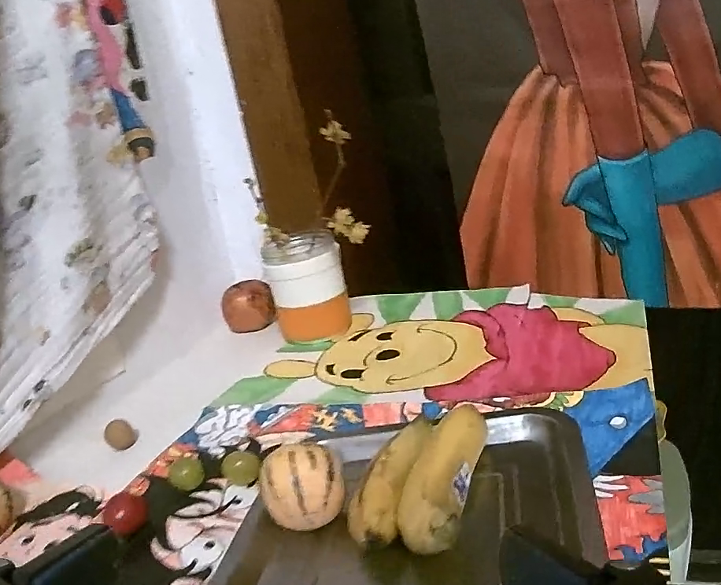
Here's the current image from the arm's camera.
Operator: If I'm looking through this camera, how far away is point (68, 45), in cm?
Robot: about 49.3 cm
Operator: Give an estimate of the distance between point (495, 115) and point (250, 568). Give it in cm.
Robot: about 67.3 cm
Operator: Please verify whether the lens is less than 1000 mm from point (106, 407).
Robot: yes
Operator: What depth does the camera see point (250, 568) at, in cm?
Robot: about 29.3 cm
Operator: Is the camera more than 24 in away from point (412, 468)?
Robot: no
